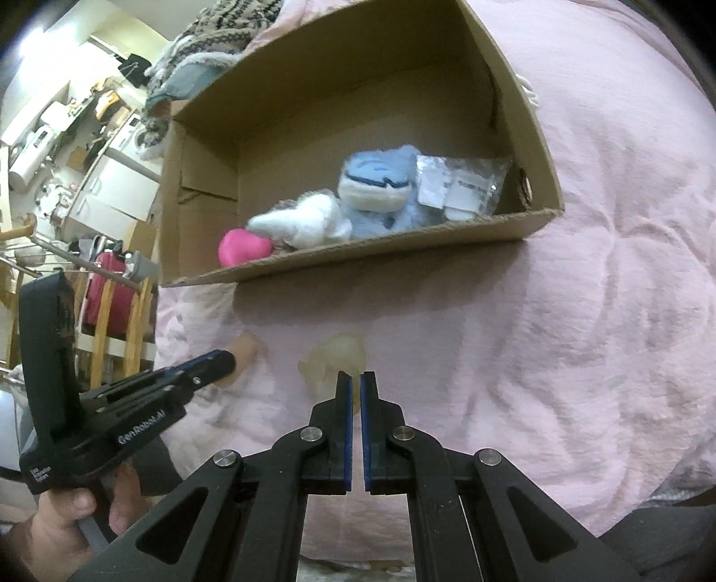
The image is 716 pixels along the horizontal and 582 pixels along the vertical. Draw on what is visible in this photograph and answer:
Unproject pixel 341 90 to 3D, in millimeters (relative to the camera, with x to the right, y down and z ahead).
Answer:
(-14, -214, 205)

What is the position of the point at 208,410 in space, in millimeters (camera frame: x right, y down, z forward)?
(-155, 105, 246)

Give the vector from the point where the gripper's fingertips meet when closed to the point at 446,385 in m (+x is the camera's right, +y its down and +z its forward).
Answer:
(0.054, 0.009, 0.028)

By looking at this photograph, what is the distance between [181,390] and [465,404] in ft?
0.55

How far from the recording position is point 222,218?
26.1 centimetres

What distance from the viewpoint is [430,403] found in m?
0.16

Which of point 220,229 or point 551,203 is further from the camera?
point 220,229

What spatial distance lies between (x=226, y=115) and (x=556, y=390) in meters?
0.36

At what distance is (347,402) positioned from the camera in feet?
0.33

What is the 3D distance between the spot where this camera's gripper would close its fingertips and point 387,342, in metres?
0.06

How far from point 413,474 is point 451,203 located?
0.491ft

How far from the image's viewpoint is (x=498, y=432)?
12.7 centimetres

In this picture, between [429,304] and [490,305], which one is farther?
[429,304]

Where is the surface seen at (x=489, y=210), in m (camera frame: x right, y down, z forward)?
(0.077, -0.058, 0.139)

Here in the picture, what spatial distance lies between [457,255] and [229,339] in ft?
0.71

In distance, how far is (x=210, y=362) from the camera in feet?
0.56

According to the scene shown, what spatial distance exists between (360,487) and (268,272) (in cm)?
17.0

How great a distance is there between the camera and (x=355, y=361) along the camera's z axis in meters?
0.14

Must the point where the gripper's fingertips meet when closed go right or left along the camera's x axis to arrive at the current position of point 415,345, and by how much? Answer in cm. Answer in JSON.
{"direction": "right", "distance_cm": 3.7}

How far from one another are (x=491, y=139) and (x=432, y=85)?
7.9 cm

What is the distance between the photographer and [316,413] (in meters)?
0.10

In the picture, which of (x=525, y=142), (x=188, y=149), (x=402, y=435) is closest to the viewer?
(x=402, y=435)

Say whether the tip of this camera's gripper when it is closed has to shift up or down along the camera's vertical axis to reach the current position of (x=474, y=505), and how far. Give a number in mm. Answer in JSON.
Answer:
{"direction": "down", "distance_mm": 19}

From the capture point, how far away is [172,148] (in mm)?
191

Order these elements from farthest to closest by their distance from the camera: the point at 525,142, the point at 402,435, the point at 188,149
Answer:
the point at 188,149 > the point at 525,142 > the point at 402,435

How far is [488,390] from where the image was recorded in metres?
0.14

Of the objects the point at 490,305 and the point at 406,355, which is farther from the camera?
the point at 406,355
